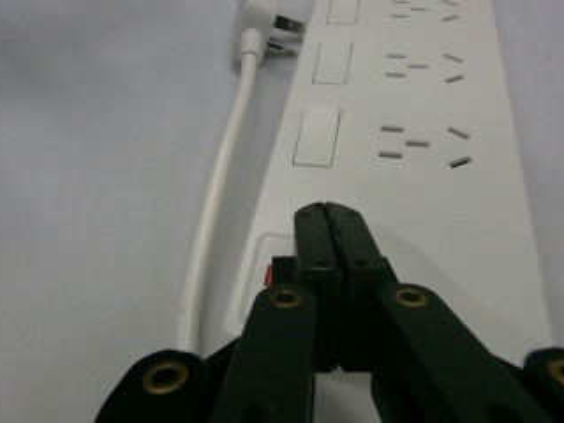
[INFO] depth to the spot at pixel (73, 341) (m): 0.131
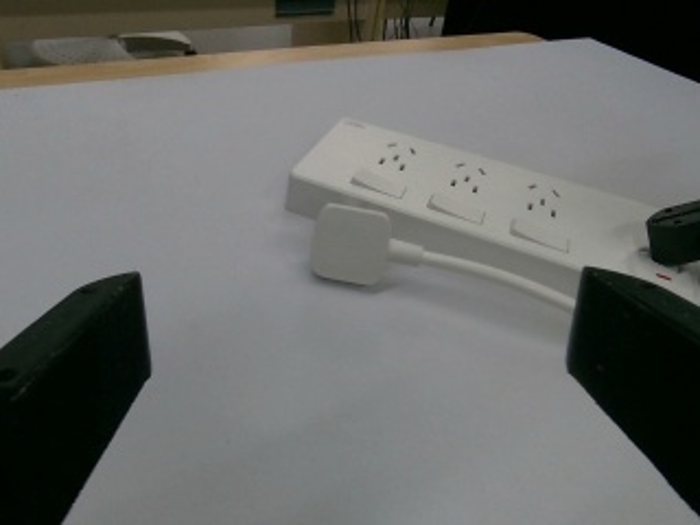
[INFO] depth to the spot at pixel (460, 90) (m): 0.455
